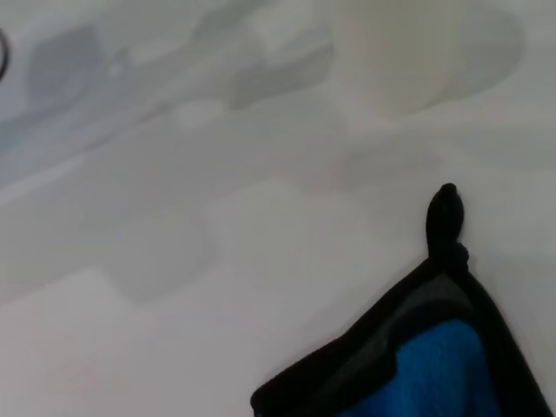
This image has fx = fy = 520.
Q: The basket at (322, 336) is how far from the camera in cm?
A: No basket in view.
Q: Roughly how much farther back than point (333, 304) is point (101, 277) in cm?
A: 4.1
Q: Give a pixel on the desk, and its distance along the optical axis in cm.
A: (156, 305), 24.7 centimetres
